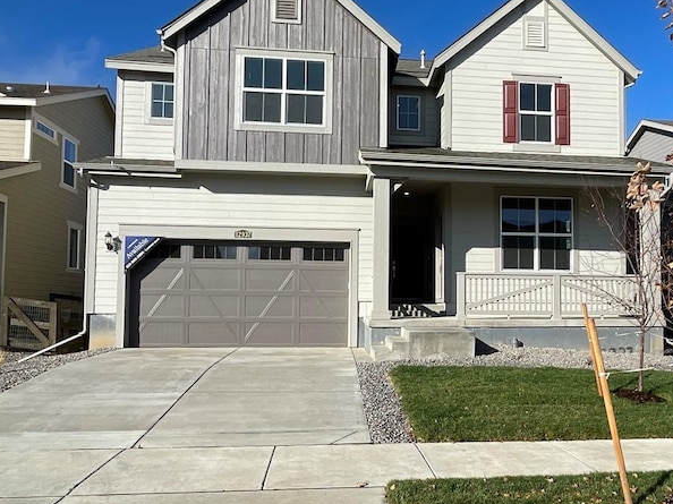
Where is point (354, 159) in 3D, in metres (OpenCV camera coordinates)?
(0.45, -2.14, 14.71)

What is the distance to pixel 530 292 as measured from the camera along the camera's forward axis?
13223 millimetres

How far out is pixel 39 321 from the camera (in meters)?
18.0

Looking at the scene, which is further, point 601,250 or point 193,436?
point 601,250

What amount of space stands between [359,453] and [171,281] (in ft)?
31.2

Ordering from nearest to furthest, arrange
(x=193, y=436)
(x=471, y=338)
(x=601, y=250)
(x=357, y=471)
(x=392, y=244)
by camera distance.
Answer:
(x=357, y=471) < (x=193, y=436) < (x=471, y=338) < (x=601, y=250) < (x=392, y=244)

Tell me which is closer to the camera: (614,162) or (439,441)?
(439,441)

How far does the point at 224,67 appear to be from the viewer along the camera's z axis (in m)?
14.9

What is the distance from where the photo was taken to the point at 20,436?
293 inches

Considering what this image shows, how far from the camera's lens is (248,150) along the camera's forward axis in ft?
48.3

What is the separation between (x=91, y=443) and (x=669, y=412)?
7017 mm

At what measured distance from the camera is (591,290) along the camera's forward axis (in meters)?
13.5

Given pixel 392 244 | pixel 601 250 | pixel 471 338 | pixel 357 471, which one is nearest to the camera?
pixel 357 471

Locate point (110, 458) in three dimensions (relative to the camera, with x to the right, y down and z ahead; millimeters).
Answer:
(-2221, 2062, 6504)

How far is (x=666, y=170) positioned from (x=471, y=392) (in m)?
8.26

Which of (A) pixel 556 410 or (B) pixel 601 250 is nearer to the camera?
(A) pixel 556 410

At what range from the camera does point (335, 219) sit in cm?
1490

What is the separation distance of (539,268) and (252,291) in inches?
266

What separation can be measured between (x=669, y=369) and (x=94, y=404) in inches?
384

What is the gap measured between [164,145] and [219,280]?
142 inches

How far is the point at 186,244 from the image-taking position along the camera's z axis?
1510 cm

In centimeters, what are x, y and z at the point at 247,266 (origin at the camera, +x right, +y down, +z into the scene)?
(-201, 36, 1496)

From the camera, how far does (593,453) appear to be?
20.5ft
